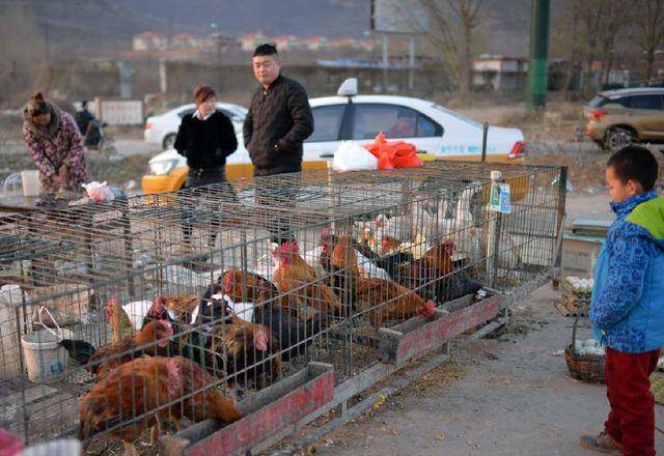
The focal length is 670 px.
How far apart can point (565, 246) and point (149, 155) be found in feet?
38.7

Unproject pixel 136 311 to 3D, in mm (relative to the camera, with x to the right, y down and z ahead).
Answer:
(-1085, 463, 3703)

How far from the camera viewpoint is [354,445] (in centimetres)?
359

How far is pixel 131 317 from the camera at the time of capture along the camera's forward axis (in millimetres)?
3713

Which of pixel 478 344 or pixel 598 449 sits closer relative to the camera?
pixel 598 449

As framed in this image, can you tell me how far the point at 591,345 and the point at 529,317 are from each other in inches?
42.1

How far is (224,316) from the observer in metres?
3.01

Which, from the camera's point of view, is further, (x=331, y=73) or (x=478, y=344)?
(x=331, y=73)

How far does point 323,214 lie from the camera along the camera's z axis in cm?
375

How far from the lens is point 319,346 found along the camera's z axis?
13.0ft

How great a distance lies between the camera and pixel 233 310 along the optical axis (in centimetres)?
337

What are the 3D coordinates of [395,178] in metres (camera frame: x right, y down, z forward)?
(0.48, -0.37, 5.00)

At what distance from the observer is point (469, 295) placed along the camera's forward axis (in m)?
4.66

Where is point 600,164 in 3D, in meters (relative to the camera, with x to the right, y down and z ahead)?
(5.40, -1.28, 13.44)

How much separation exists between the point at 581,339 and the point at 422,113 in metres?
3.79

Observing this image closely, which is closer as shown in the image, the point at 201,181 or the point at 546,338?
the point at 546,338

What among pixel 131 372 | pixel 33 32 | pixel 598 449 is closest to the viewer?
pixel 131 372

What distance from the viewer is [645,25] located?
28.0m

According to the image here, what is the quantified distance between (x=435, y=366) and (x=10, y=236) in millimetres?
2669

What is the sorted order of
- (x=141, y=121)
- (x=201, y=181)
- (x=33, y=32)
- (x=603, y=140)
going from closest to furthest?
1. (x=201, y=181)
2. (x=603, y=140)
3. (x=141, y=121)
4. (x=33, y=32)

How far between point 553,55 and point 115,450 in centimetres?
4470

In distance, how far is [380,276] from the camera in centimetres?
432

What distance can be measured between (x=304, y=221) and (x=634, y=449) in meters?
2.00
